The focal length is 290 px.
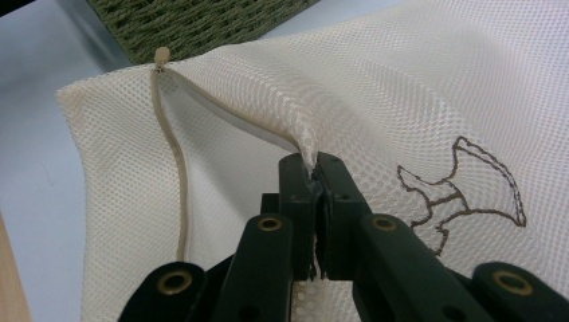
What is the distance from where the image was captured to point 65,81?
30.4 cm

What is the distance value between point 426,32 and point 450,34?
0.073 ft

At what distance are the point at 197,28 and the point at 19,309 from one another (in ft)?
0.84

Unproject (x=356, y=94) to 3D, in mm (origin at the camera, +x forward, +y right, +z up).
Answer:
(246, 62, 57)

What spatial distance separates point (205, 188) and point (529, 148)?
0.25 m

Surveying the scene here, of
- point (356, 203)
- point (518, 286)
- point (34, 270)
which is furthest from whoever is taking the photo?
point (34, 270)

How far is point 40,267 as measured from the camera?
221 millimetres

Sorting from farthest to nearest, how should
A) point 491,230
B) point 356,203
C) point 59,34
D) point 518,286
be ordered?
point 59,34 > point 491,230 > point 356,203 > point 518,286

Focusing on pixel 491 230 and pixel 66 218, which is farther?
pixel 66 218

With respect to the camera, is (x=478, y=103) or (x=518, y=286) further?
(x=478, y=103)

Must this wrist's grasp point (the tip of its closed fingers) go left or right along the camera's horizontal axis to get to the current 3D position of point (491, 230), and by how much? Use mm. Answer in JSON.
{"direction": "right", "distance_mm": 128}

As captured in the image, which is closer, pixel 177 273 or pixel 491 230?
pixel 177 273

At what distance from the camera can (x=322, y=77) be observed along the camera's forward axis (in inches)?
10.02

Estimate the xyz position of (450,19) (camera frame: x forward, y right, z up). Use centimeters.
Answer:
(27.7, 16.0, 13.7)

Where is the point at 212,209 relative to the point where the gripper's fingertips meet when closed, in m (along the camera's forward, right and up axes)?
(0.107, -0.062, -0.028)

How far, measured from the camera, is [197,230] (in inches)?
8.42

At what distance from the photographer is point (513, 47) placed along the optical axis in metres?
0.26

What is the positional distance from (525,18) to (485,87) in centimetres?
8.8

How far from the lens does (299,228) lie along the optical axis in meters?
0.08

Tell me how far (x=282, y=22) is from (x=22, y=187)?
0.947 ft

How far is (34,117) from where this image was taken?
11.20 inches

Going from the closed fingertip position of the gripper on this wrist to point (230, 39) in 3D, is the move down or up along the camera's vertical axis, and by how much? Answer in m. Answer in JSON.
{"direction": "up", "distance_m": 0.126}

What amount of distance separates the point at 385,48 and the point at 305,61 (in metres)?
0.08

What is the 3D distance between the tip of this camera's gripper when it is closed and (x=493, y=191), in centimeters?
16.4

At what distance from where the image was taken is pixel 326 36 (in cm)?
26.7

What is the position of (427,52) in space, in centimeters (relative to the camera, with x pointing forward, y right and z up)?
(26.8, 13.3, 10.1)

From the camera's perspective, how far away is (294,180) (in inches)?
3.61
